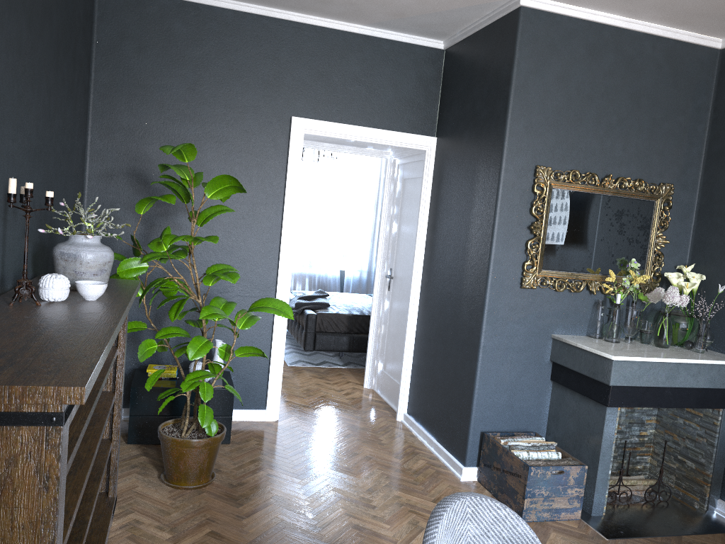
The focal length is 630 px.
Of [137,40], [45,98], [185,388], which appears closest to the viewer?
[45,98]

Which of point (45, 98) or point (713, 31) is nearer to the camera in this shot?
point (45, 98)

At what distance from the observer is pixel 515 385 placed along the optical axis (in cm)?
406

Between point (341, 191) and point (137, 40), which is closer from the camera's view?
point (137, 40)

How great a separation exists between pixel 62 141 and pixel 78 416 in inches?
75.8

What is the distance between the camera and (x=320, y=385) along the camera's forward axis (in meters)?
5.92

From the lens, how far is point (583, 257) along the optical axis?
4061 millimetres

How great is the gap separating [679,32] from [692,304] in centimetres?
176

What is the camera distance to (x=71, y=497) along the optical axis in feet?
6.56

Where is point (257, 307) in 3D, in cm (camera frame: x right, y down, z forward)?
(-57, 14, 340)

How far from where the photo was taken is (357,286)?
9.65 metres

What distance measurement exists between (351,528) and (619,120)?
2.98 meters

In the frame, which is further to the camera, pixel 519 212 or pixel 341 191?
pixel 341 191

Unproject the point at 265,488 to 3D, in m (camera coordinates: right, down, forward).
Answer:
(-0.56, 1.19, 3.61)

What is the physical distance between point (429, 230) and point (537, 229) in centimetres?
112

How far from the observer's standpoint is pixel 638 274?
13.5 ft

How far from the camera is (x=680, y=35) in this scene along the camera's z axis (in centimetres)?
406

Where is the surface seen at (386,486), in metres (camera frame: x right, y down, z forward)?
(0.14, 1.24, 3.79)

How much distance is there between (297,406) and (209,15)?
10.00ft

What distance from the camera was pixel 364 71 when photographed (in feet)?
15.4

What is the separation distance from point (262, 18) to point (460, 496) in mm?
3736

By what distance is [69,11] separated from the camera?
335 centimetres

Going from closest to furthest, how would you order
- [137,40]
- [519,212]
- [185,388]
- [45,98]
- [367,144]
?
[45,98]
[185,388]
[519,212]
[137,40]
[367,144]
